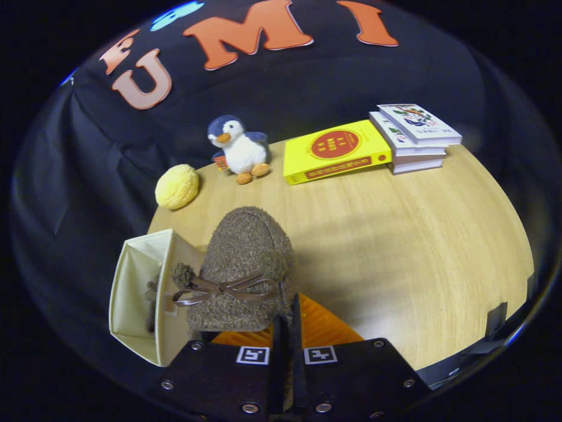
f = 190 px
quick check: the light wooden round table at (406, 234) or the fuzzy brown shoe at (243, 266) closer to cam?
fuzzy brown shoe

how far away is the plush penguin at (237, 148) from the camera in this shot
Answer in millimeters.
494

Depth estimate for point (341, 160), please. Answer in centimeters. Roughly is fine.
40

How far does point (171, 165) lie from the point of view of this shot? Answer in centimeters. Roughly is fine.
91

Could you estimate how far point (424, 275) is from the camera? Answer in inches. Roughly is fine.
10

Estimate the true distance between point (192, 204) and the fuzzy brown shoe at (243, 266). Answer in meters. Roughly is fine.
0.53

